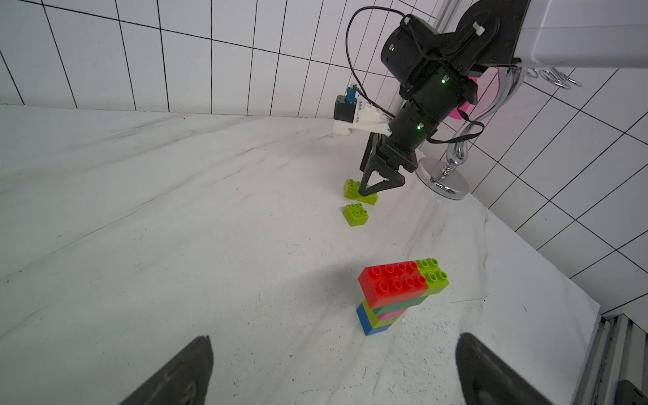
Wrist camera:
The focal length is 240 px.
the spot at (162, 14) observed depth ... 40 cm.
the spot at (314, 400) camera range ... 23 cm.
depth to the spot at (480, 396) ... 8 cm.
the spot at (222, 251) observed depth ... 30 cm.
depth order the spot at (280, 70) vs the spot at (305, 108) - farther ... The spot at (305, 108).
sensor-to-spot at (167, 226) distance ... 30 cm.
